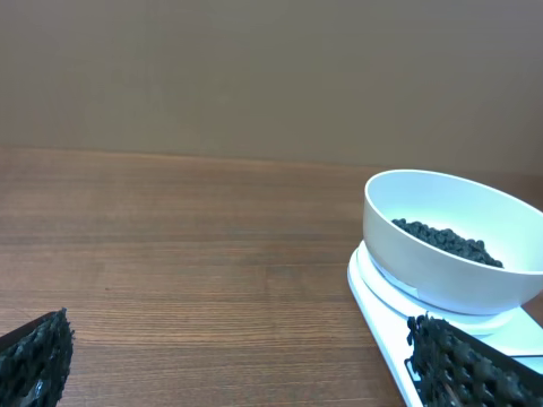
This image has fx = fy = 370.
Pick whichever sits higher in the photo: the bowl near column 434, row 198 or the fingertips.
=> the bowl near column 434, row 198
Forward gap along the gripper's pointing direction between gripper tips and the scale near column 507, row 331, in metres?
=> 0.158 metres
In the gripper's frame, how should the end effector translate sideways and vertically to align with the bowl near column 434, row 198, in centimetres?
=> right by 19.7 centimetres; down by 9.5 centimetres
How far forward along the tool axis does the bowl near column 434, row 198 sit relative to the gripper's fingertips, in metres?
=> 0.285 metres
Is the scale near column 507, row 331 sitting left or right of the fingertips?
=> right
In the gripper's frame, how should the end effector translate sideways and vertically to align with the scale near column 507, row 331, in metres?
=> right by 0.216 metres; down by 0.159 metres
